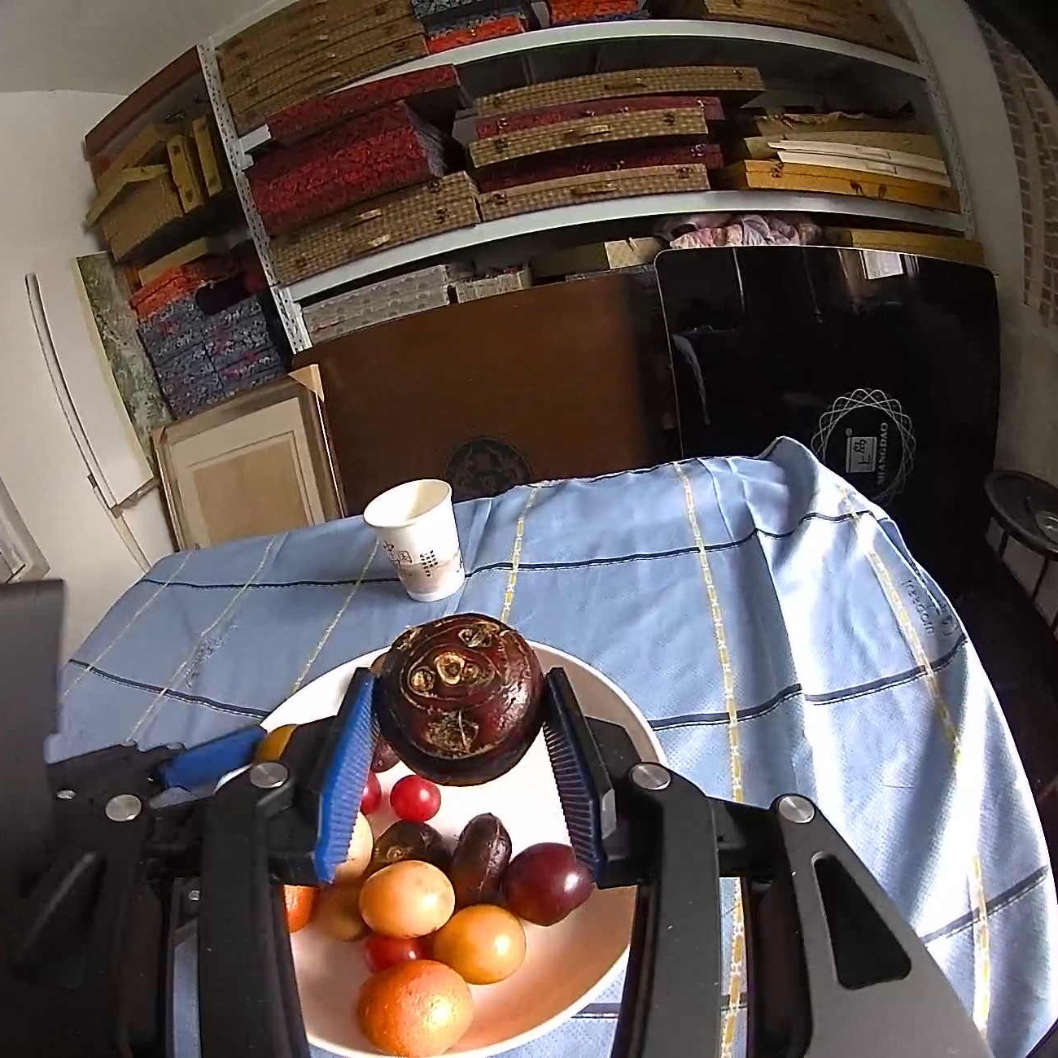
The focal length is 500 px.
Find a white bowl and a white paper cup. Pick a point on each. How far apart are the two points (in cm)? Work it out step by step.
White bowl: at (574, 956), depth ≈ 15.9 cm
White paper cup: at (429, 563), depth ≈ 39.9 cm
Gap across the image ≈ 18.0 cm
Depth gap = 39.9 - 15.9 = 24.0 cm
Distance = √(gap across the image² + depth gap²) = √(18.0² + 24.0²) = 30.0 cm
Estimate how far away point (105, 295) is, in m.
1.154
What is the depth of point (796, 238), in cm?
83.4
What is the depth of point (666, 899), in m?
0.050
